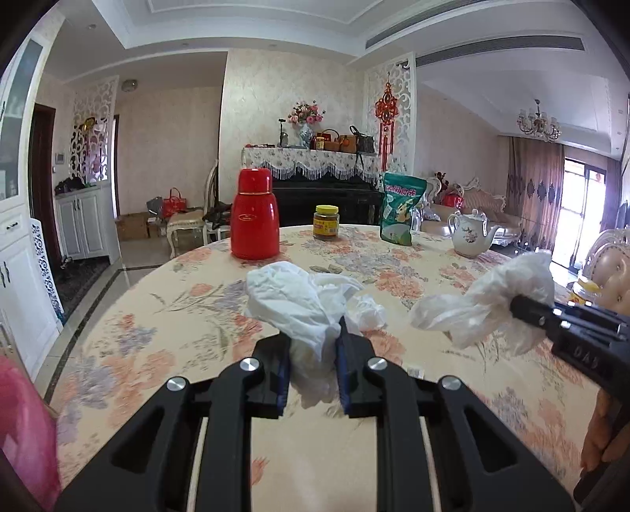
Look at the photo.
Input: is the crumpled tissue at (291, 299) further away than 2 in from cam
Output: yes
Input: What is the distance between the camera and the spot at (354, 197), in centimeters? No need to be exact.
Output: About 261 cm.
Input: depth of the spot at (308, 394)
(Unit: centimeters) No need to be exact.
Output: It's about 10 cm away.
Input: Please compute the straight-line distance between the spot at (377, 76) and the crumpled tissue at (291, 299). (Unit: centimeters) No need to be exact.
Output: I get 332 cm.
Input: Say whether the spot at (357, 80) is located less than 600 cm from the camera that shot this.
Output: yes
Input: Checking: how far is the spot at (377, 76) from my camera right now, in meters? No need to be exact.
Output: Its depth is about 2.35 m.
